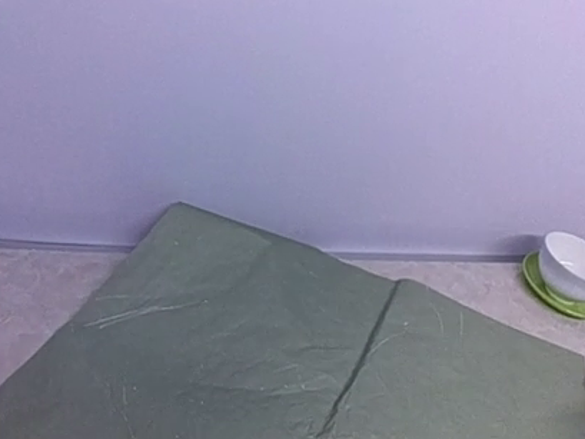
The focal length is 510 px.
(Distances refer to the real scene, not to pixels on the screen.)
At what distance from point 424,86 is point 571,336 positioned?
1.208ft

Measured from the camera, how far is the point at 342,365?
1.560ft

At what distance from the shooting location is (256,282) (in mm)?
561

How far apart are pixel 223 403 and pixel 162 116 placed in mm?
298

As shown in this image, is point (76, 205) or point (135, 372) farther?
point (76, 205)

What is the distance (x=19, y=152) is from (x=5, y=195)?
0.061 meters

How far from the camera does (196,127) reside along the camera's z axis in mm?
535

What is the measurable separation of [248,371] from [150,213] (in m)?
0.233

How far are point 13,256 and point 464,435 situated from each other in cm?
51.3

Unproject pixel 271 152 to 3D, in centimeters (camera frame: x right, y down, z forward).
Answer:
(-2.4, -7.6, 56.8)

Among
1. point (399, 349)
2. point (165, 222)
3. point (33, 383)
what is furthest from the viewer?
point (165, 222)

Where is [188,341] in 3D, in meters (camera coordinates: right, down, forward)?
(-0.100, 0.116, 0.468)

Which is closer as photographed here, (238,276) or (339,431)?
(339,431)

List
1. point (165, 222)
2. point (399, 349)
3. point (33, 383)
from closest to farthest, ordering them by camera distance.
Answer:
point (33, 383) → point (399, 349) → point (165, 222)

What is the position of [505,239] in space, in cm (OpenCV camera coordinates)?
(32.4, 2.9, 72.3)

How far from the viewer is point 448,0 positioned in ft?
1.656

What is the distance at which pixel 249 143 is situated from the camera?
557 millimetres

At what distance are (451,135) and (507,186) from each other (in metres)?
0.136

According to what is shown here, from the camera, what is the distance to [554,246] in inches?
25.67

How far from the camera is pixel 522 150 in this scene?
2.095ft

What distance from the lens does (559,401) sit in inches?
18.59

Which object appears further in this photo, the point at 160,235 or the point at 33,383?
the point at 160,235

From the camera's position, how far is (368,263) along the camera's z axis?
63.9 cm
